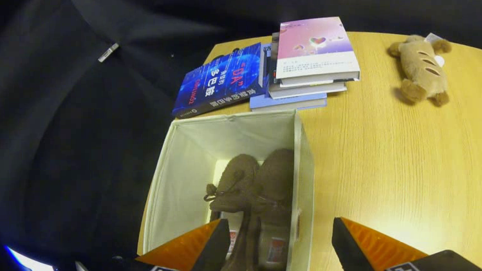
[request] How far from the camera would you say the blue book at pixel (x=219, y=78) is? (in millimetres)
[reply] 509
[request] How distant is the brown plush toy at pixel (x=421, y=70) from the open cream fabric storage box at pixel (x=167, y=179)? (in millimetres)
[reply] 533
[request] Please report how much more distance separates the camera from the point at (x=232, y=31) than from the open cream fabric storage box at pixel (x=167, y=179). (in millimetres)
[reply] 423
[request] Tell me: the wooden table at pixel (x=431, y=173) or the point at (x=211, y=183), which is nearer the camera?
[reply] wooden table at pixel (x=431, y=173)
[request] Is it more than 100 mm from the camera to the point at (x=440, y=204)?
[reply] yep
